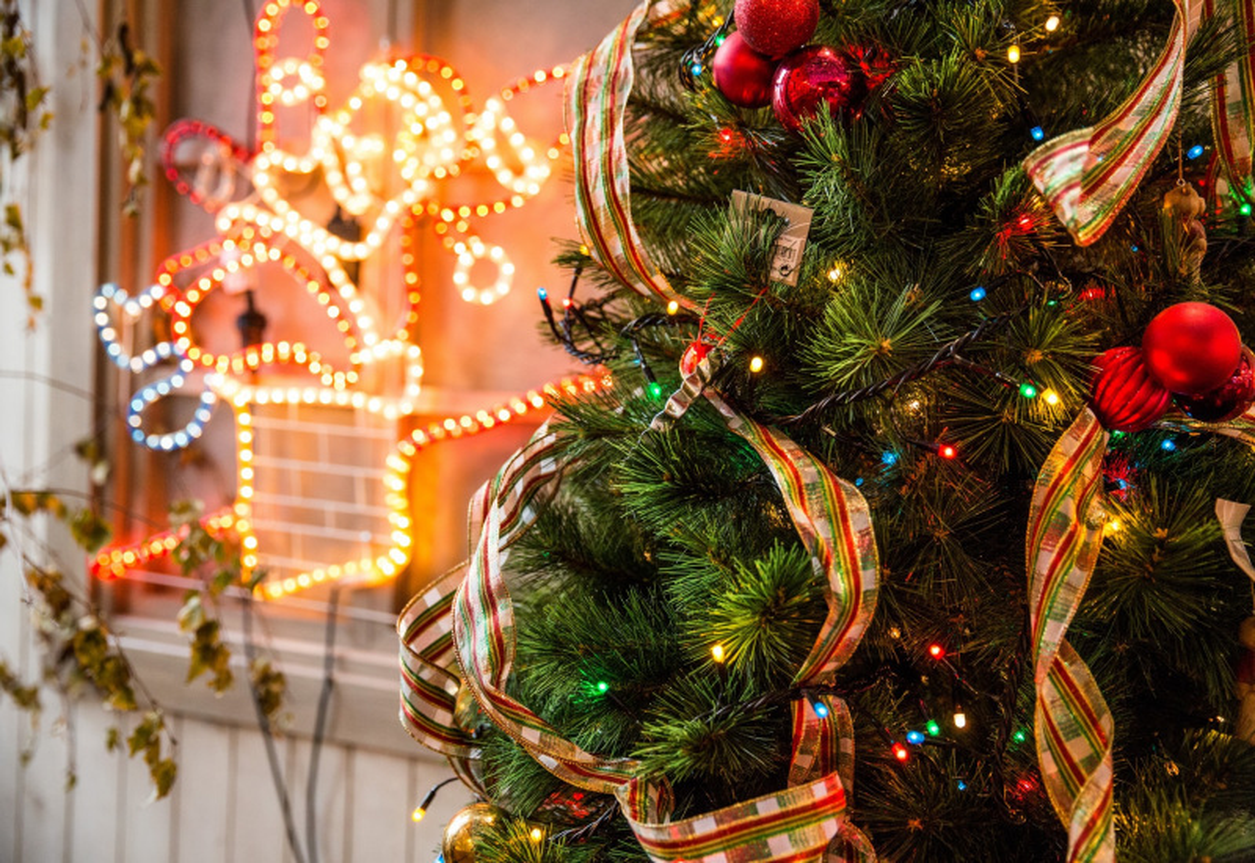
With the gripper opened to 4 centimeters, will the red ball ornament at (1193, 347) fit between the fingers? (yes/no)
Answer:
No
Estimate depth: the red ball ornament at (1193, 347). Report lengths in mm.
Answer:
837 millimeters
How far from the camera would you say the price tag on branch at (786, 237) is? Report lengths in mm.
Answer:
954 millimeters
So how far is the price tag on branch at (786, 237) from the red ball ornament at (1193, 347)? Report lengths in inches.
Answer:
10.4 inches
